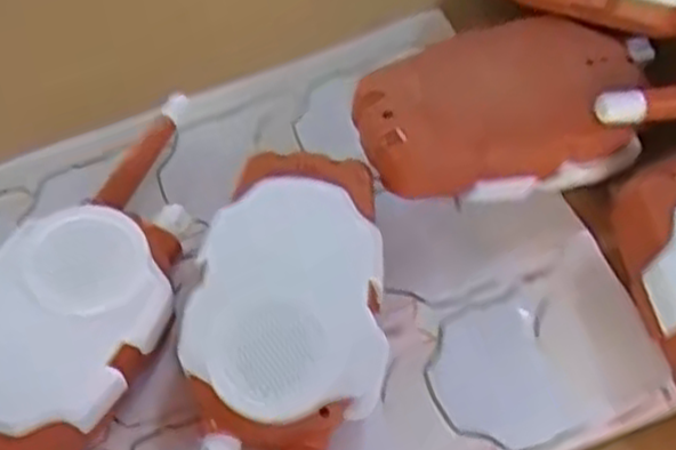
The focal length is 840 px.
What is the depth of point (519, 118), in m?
0.30
